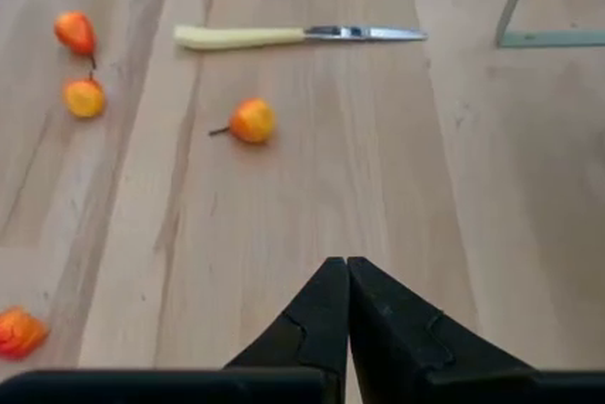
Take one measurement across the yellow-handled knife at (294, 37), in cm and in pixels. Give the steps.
Actual span ≈ 21.4 cm
Opposite edges: (174, 37), (425, 37)
Span in pixels = 425 − 174 = 251 px
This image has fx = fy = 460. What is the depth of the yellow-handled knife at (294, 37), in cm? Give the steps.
Depth = focal length × actual span ÷ span in pixels = 460 × 21.4 ÷ 251 = 39.2 cm
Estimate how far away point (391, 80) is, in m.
0.372
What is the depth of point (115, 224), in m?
0.312
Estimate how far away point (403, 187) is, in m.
0.321
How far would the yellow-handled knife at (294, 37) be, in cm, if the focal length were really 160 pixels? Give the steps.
Depth = focal length × actual span ÷ span in pixels = 160 × 21.4 ÷ 251 = 13.6 cm
